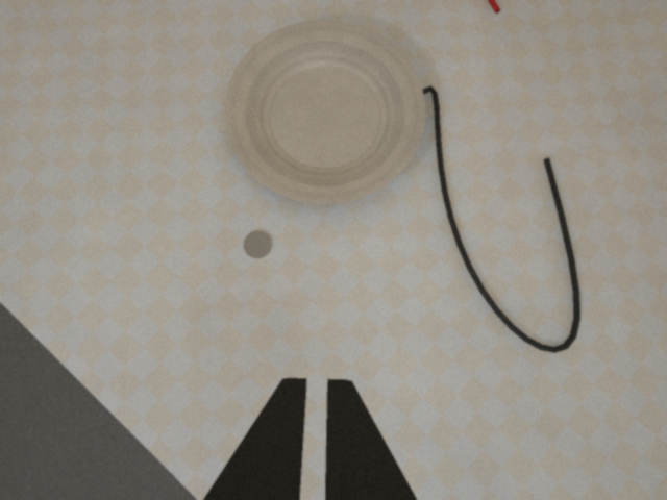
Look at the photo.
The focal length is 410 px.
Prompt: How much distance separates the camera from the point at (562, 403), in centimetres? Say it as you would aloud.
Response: thirty-two centimetres

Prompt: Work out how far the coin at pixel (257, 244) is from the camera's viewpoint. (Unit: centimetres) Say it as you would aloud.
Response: thirty-four centimetres

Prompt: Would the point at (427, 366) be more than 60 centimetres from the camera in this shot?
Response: no

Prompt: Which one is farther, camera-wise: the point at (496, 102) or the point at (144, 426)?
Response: the point at (496, 102)

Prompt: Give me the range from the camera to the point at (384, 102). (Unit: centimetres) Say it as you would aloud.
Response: thirty-six centimetres

